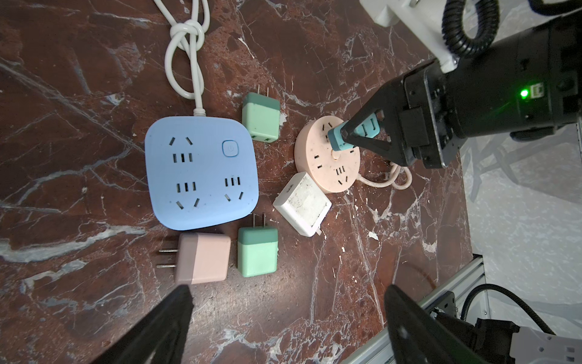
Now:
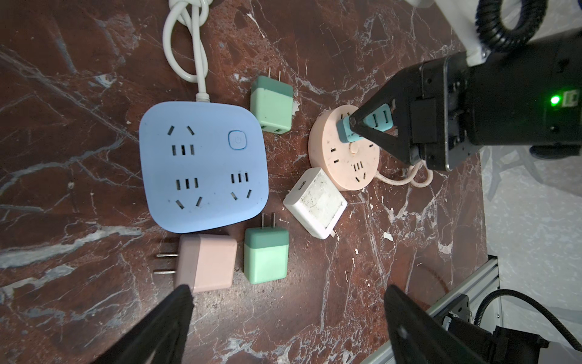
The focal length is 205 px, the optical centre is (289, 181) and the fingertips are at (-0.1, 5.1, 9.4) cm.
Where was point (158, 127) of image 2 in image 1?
[161, 139]
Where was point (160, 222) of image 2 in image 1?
[163, 220]
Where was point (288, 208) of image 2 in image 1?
[277, 209]
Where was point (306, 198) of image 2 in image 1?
[293, 199]
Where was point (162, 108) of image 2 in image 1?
[165, 122]
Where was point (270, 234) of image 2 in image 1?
[261, 232]
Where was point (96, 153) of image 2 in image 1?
[106, 161]
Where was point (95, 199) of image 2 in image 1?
[105, 202]
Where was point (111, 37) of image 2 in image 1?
[120, 62]
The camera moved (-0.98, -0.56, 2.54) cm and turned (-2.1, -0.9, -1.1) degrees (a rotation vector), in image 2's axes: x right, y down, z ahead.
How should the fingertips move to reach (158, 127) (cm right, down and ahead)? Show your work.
Same point in image 1: (161, 139)
Lens distortion: small
Without the rotation = (161, 139) rotated by (2.1, 0.9, 1.1) degrees = (165, 129)
Parallax in x = 165 - 158 = 7 px, too small to triangulate
Estimated depth: about 15.3 cm
Right of the camera: about -9.8 cm
Down from the camera: about -3.7 cm
Offset = (right, down, depth) - fingertips = (-9.8, -3.7, 15.3) - (-0.1, 5.1, 9.4) = (-9.7, -8.8, 5.9) cm
Between the fingers? no
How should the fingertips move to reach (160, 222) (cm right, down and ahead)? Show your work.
Same point in image 1: (163, 220)
Lens distortion: small
Without the rotation = (163, 220) rotated by (2.1, 0.9, 1.1) degrees = (167, 210)
Parallax in y = 210 - 222 = -12 px
Pixels from centre = 210 - 181 = 29 px
Depth = (focal length * move down - pixels from centre * move ahead) / parallax = (205 * (-0.56) - 29 * 2.54) / (-12) = (-114.8 - 73.66) / (-12) = -188.46 / (-12) = 15.7 cm
Right of the camera: about -9.9 cm
Down from the camera: about 3.0 cm
Offset = (right, down, depth) - fingertips = (-9.9, 3.0, 15.7) - (-0.1, 5.1, 9.4) = (-9.8, -2.1, 6.3) cm
Between the fingers? no
